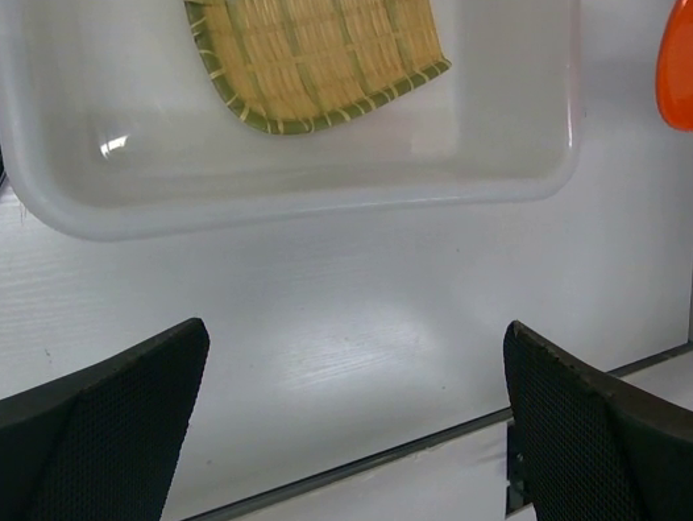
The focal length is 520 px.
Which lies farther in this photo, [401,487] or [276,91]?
[401,487]

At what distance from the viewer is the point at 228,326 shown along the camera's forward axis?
0.442 meters

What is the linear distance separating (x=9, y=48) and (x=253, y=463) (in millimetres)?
365

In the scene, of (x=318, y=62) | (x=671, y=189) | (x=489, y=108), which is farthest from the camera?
(x=671, y=189)

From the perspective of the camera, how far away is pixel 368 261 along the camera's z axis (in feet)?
1.607

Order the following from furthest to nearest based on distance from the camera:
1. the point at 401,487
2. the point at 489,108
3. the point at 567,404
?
the point at 401,487 > the point at 489,108 > the point at 567,404

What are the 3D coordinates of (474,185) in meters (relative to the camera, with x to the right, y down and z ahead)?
(0.095, -0.055, 0.377)

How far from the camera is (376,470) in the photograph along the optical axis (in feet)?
1.702

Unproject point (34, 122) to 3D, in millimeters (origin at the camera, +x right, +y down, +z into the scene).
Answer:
(-152, -68, 260)

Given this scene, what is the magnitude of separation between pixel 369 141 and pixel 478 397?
309 millimetres

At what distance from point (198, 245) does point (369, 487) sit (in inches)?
11.64

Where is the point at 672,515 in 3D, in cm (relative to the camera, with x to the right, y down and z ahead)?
(4.0, 3.1, 6.1)

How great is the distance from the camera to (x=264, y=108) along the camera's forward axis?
39.9 centimetres

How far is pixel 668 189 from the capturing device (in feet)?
2.198

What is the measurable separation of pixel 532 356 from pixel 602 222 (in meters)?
0.579

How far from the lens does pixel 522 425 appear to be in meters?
0.125

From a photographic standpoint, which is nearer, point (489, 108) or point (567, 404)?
point (567, 404)

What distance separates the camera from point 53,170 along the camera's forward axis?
0.268 metres

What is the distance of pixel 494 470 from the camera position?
59.2cm

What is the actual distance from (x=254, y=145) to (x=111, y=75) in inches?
4.43

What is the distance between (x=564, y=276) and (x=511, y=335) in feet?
1.704

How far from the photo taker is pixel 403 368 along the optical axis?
0.524 metres
